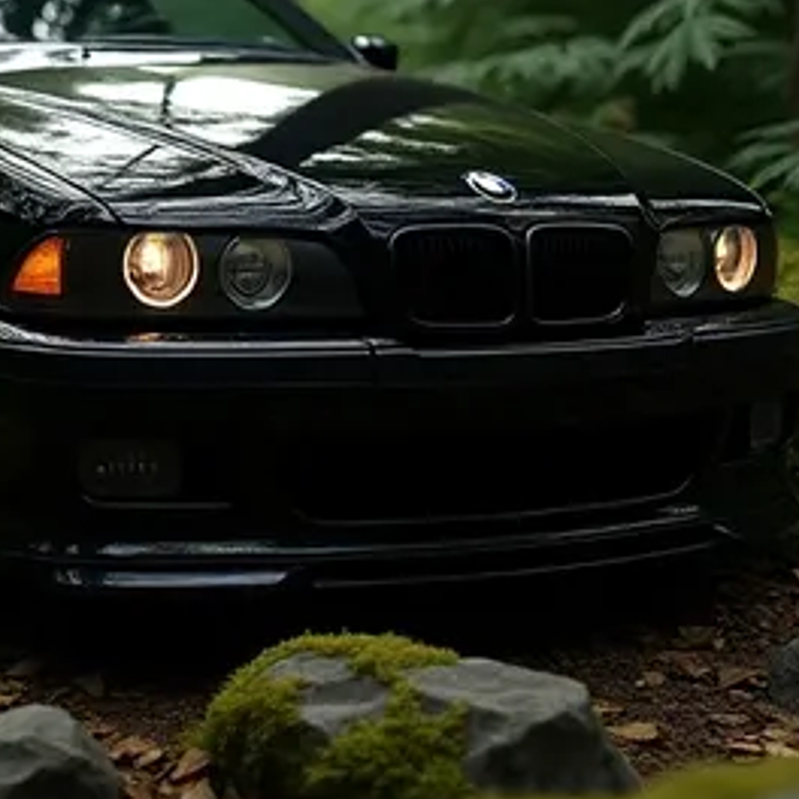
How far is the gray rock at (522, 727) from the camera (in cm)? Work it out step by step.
Edge pixels: (410, 678), (636, 783)
Physical size: about 34.4 cm
Size in pixels = sqrt((636 - 410)^2 + (783 - 678)^2) = 249 px
Focal length: about 1910 px
Depth = focal length * physical size / size in pixels = 1910 * 34.4 / 249 = 263.9 cm
